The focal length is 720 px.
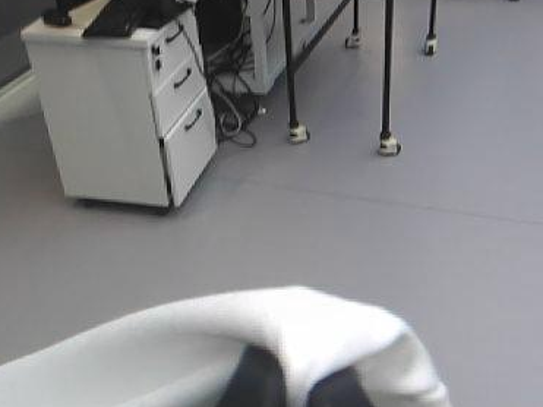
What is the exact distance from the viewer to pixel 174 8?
2.267 meters

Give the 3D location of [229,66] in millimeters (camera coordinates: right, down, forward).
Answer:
(-170, -551, 2912)

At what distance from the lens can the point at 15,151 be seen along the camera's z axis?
292.5 centimetres

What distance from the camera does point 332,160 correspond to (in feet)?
8.688

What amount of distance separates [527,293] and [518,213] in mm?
402

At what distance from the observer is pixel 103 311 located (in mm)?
2053

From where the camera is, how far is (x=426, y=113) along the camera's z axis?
2907 millimetres

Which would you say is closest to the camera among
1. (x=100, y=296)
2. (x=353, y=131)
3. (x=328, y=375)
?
(x=328, y=375)

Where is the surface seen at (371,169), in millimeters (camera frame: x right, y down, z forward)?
(356, -123, 2576)

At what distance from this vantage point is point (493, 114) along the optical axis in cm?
285.2

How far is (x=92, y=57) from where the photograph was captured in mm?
2168

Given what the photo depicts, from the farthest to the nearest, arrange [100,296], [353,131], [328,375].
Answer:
[353,131], [100,296], [328,375]

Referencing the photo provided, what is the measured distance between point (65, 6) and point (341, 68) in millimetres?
1553

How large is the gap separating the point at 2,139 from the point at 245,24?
1109mm

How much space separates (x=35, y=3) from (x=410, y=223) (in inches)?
87.48

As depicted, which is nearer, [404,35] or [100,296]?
[100,296]

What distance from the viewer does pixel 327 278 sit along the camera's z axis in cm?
208.3

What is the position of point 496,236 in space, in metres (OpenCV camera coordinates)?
(0.683, 0.100, 2.181)

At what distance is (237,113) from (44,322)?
1207 millimetres

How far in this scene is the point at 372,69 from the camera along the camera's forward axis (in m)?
3.298

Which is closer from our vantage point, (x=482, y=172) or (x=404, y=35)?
(x=482, y=172)

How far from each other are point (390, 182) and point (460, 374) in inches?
35.57

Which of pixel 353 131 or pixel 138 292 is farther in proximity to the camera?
pixel 353 131
